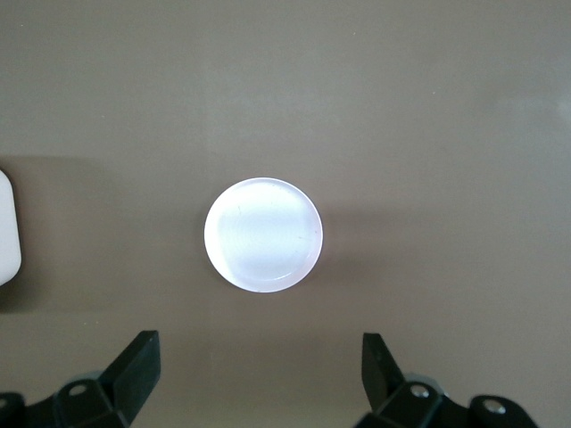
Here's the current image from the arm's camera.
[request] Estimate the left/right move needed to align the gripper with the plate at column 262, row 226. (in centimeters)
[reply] Left 2.5 cm.
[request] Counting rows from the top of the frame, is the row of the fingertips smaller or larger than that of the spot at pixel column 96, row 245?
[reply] Larger.
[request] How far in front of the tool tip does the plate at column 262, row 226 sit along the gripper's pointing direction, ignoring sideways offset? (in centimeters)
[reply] 39.3 cm.
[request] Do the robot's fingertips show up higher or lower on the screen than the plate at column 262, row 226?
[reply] Lower.
